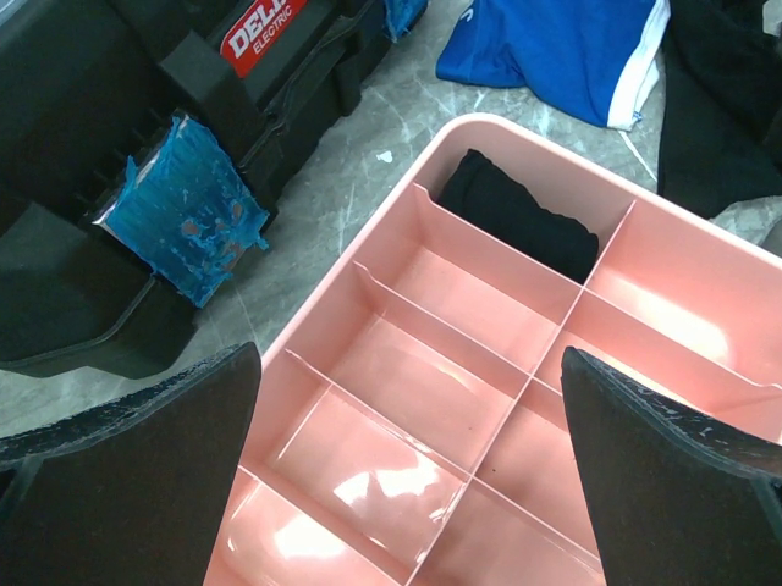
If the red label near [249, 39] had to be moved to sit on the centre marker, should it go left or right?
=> right
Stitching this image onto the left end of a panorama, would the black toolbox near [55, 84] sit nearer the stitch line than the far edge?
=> no
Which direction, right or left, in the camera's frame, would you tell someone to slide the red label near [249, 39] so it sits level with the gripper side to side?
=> right
